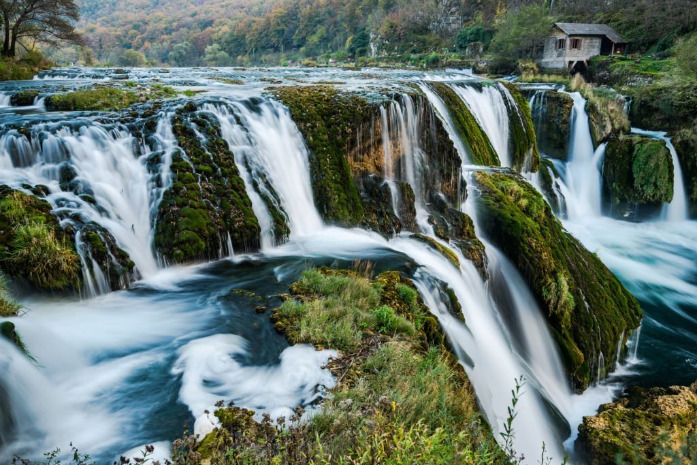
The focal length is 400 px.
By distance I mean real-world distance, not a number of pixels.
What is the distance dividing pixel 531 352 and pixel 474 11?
73352mm

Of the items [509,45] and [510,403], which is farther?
[509,45]

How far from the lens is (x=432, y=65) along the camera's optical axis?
47875mm

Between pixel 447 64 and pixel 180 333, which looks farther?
pixel 447 64

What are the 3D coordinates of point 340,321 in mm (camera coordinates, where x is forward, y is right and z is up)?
(4551, -89, -1009)

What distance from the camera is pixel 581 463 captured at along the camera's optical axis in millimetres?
5828

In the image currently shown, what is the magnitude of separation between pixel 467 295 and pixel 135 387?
5649mm

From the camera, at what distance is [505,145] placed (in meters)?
17.1

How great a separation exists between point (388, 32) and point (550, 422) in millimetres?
71259

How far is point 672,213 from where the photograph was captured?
1894 centimetres

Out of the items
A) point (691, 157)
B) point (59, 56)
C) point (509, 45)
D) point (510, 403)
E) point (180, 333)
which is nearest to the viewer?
point (180, 333)

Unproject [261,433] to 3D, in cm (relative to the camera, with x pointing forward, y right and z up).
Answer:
(302, -65, -151)

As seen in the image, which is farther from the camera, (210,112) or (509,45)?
(509,45)

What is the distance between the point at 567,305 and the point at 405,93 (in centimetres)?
683

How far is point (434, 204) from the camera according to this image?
10.7m

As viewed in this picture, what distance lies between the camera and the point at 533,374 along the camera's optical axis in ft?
24.5

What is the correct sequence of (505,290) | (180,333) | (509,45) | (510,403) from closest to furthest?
(180,333)
(510,403)
(505,290)
(509,45)

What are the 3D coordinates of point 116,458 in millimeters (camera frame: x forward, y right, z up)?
(2932, -1689, -1647)

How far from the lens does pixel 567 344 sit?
8.13 metres

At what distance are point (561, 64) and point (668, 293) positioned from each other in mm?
32308

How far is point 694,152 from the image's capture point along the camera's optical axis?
19.1 metres

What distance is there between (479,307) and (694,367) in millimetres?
6186

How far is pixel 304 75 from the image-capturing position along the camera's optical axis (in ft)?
76.2
